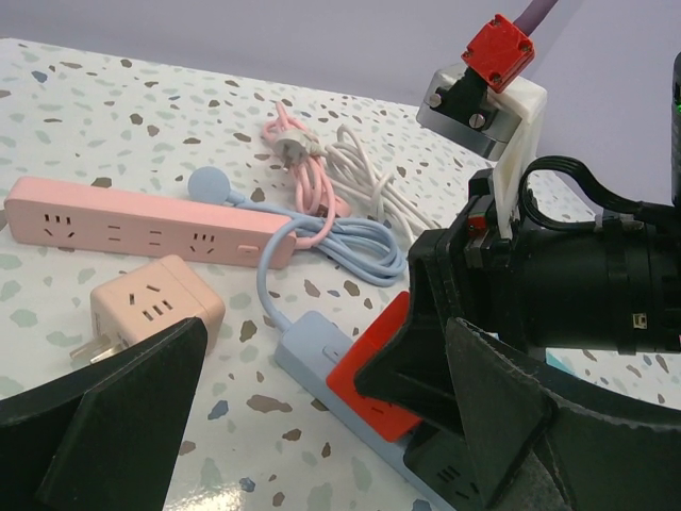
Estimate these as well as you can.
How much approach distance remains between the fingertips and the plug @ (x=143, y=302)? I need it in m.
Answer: 0.059
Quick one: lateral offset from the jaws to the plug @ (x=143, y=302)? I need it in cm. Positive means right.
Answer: -10.9
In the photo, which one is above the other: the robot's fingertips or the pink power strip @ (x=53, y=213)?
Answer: the pink power strip @ (x=53, y=213)
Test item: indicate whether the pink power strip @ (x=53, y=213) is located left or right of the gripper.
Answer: left
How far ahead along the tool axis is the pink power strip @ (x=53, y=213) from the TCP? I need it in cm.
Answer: 13.1
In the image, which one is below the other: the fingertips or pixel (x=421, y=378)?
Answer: pixel (x=421, y=378)
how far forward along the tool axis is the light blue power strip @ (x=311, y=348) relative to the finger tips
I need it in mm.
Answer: 69
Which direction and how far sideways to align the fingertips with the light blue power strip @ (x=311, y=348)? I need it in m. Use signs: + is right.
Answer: -0.017
